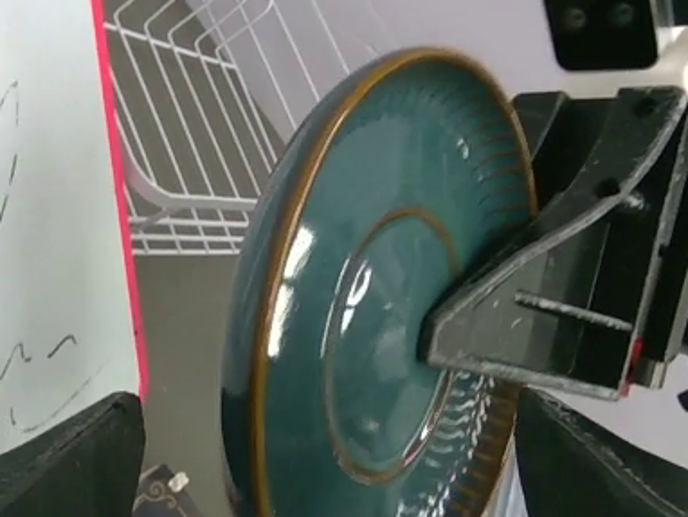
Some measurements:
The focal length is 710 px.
* **additional distance the plate at (366, 334) beyond pixel (44, 453):** 6.5 cm
* **pixel (575, 130) camera range:** 25.2 cm
* **pixel (418, 146) range from camera:** 16.9 cm
* **deeper of pixel (155, 476) and pixel (328, 33):** Pixel (328, 33)
* **estimated depth of pixel (222, 67):** 67.5 cm
* **pixel (398, 206) camera range:** 16.8 cm
